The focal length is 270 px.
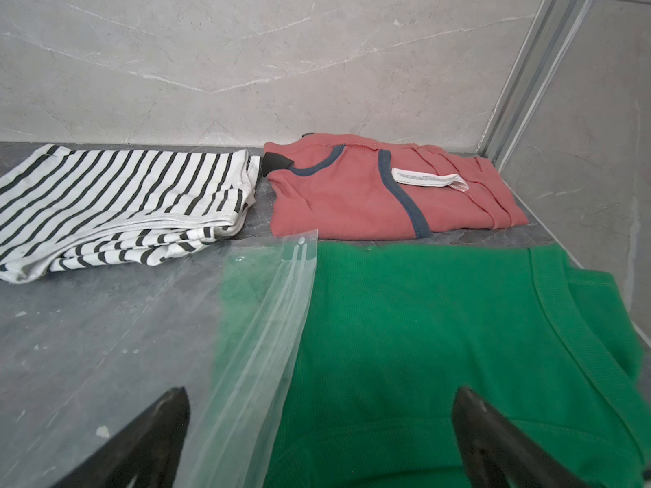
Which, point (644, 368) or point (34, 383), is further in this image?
point (644, 368)

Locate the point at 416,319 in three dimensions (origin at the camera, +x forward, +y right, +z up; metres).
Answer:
(0.205, 0.068, -0.053)

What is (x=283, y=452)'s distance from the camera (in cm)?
14.8

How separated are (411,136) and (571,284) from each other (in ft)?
0.955

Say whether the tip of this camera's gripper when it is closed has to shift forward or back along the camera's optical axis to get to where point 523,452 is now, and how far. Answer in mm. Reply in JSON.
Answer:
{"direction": "back", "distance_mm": 28}

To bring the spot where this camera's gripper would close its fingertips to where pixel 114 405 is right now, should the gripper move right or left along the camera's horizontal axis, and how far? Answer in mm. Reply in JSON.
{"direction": "left", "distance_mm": 128}

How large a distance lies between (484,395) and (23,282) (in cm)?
33.9

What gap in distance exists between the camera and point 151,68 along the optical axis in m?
0.366

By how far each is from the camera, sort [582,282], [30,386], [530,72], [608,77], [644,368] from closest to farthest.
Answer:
[30,386], [644,368], [582,282], [608,77], [530,72]

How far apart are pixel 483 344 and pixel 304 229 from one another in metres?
0.170

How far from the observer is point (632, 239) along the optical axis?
30.4cm

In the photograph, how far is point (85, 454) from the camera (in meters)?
0.149

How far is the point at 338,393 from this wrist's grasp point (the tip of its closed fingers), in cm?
8.3

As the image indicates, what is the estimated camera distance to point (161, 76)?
0.372 meters

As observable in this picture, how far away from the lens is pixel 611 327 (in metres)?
0.204

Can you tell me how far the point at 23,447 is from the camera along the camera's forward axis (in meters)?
0.150

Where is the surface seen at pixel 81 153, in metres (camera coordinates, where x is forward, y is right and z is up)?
(0.349, -0.309, 0.107)

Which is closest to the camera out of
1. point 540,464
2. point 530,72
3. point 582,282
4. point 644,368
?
point 540,464

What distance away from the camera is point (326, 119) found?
41.5cm

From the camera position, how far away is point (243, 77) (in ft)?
1.234

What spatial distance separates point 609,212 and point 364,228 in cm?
31.0

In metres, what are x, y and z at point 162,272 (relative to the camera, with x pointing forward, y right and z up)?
(0.235, -0.139, -0.023)

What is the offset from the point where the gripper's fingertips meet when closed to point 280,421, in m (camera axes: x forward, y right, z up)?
(0.065, -0.028, -0.046)

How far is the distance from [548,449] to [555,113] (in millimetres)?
415

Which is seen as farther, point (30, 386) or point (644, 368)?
point (644, 368)

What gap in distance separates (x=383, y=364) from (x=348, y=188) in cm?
17.6

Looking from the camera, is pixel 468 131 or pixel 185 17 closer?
pixel 185 17
